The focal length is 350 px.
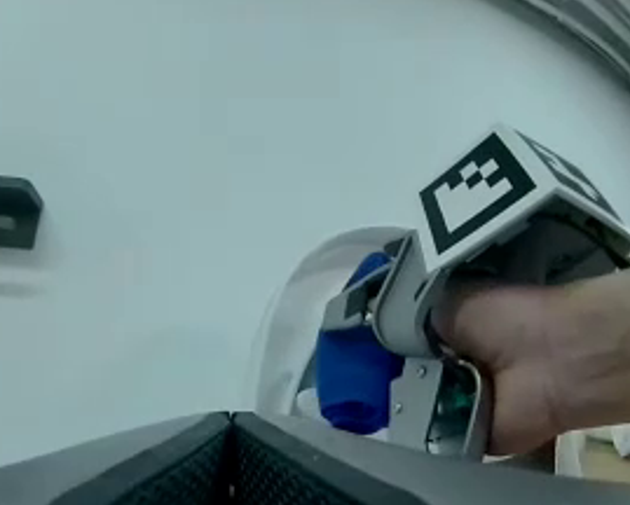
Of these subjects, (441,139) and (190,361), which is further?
(441,139)

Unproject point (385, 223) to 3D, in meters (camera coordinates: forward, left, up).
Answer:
(0.874, -0.172, 0.070)

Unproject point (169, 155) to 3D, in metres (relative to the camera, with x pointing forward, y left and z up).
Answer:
(0.699, 0.308, 0.214)

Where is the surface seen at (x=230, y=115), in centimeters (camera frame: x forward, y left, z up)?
(79.4, 19.3, 33.2)

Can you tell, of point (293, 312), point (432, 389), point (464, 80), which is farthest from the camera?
point (464, 80)

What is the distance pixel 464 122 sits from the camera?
1.168 metres

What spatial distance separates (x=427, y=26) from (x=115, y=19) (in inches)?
46.92

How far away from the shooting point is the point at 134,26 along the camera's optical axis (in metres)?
0.774

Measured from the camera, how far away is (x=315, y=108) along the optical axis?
90.9cm

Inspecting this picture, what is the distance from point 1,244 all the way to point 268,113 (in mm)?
678

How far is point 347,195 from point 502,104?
94.8 cm

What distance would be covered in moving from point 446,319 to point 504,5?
8.228 feet

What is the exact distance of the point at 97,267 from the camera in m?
0.569

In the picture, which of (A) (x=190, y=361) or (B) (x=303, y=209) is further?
(B) (x=303, y=209)

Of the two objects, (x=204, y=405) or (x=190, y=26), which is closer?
(x=204, y=405)

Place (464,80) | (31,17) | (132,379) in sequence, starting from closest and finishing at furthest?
(132,379) < (31,17) < (464,80)

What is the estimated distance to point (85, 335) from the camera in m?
0.527

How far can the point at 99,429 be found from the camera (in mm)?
490

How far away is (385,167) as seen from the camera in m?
0.936

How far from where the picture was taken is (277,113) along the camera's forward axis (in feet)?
2.798

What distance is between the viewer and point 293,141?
2.766ft

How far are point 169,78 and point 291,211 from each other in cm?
45.5

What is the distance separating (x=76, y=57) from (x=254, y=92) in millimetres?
473
